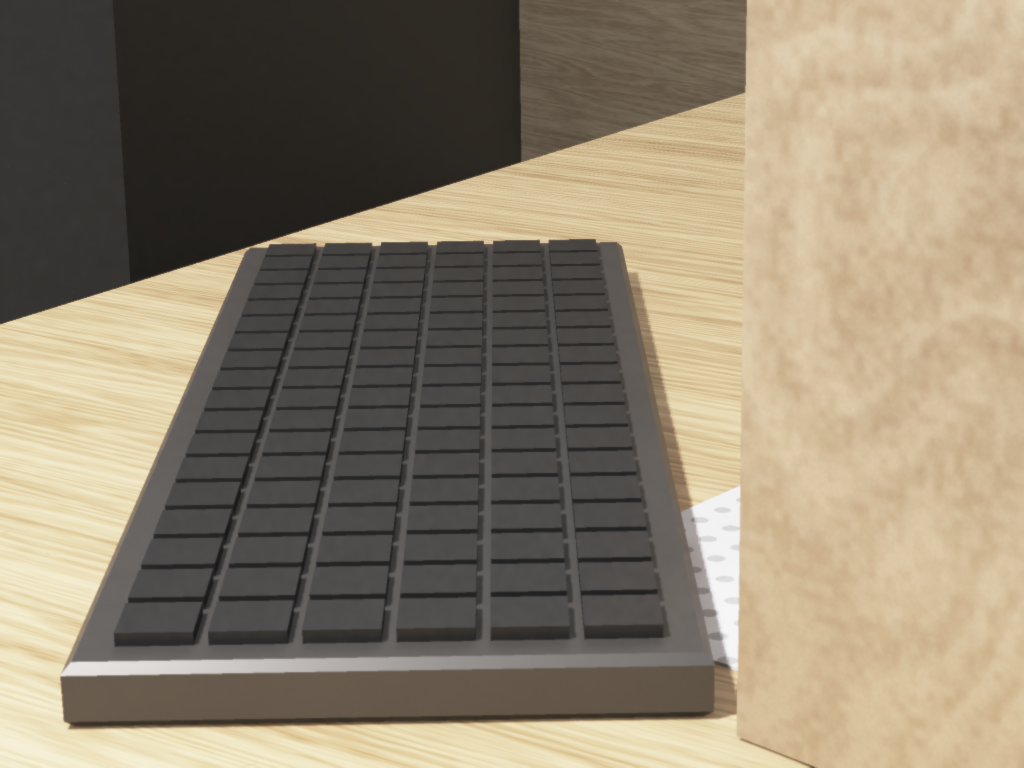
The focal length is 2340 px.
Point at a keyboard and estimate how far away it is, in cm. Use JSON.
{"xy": [405, 505], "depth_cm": 55.2}
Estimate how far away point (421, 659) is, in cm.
46.6
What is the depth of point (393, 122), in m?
4.440
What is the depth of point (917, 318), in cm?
40.7
